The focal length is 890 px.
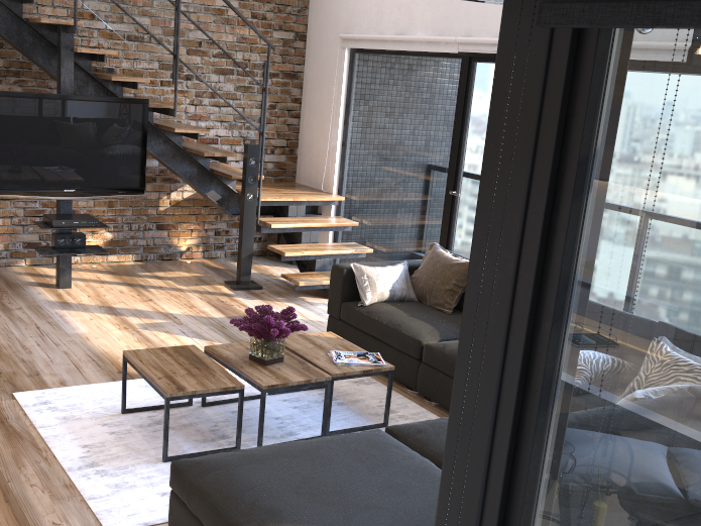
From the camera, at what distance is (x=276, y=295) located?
744 cm

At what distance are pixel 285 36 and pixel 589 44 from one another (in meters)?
7.59

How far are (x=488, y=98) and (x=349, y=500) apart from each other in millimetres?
4189

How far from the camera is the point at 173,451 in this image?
4.26 metres

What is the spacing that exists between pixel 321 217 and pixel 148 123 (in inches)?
67.9

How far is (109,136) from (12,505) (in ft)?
12.1

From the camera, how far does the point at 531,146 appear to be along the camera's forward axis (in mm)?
1244

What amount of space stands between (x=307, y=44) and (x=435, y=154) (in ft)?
7.11

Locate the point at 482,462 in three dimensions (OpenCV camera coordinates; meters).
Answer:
(0.20, 0.30, 1.35)

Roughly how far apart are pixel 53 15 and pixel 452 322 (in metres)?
4.20

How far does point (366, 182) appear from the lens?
7990 mm

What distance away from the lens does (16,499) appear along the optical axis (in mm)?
3672

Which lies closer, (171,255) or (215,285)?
(215,285)

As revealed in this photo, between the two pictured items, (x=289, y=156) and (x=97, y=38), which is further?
(x=289, y=156)

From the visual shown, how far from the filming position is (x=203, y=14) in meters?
7.00

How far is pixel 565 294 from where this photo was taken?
1246 mm

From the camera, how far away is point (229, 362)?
4.57 meters

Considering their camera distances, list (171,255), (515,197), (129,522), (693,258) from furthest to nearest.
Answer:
(171,255)
(129,522)
(515,197)
(693,258)

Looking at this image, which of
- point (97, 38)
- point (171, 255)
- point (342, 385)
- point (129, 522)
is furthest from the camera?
point (171, 255)

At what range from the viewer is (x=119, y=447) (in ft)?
13.9

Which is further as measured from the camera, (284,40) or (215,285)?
(284,40)

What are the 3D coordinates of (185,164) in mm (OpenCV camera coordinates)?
(-1429, -852, 7718)

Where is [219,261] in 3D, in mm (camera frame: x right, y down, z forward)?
(-1248, -10, 8471)
